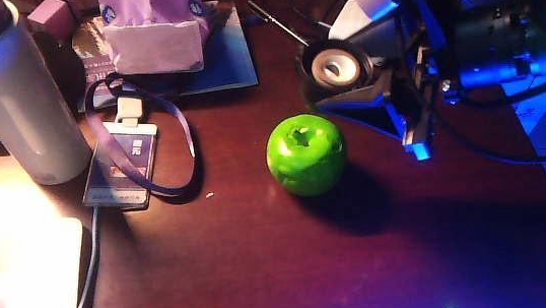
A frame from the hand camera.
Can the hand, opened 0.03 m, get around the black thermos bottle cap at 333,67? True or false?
false
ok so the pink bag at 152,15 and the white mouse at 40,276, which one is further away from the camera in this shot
the pink bag
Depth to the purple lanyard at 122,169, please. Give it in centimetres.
48.0 cm
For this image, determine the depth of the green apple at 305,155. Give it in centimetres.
43.6 cm
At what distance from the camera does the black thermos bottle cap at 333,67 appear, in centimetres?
38.8 cm
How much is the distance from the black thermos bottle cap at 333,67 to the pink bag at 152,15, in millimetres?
225 mm
